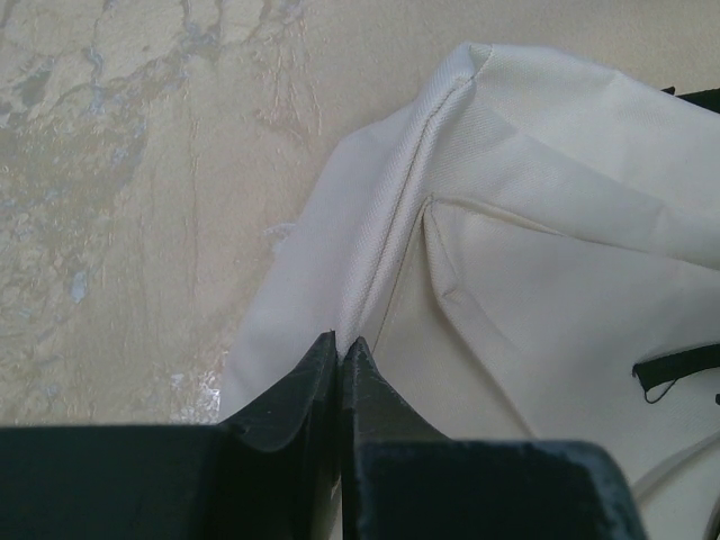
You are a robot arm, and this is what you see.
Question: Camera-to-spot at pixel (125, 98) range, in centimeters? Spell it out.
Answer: twenty-four centimetres

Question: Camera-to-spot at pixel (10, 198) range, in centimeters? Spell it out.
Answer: twenty-three centimetres

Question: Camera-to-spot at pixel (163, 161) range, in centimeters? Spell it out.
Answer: twenty-three centimetres

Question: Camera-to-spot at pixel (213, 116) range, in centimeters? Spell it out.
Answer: twenty-three centimetres

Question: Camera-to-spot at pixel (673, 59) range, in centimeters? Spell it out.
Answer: twenty-three centimetres

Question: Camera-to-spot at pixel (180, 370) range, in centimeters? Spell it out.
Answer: twenty-one centimetres

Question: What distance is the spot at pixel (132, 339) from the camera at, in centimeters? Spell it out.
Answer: twenty-two centimetres

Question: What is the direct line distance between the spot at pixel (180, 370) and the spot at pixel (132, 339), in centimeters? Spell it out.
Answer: three centimetres

